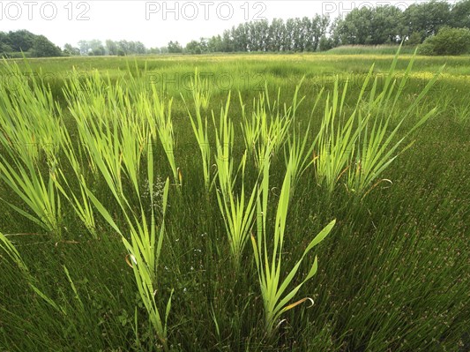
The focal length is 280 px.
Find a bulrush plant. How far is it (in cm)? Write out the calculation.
Pixel: (140, 243)
Edge pixels: (149, 146), (165, 348)
Apparent span = √((165 - 149)² + (348 - 146)²) = 203 px
Physical span ≈ 86.1 cm
Distance from the camera = focal length · physical span / apparent span = 280 · 86.1 / 203 = 118.8 cm
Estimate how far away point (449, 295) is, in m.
1.297
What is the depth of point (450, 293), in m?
1.300
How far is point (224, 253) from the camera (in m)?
1.486
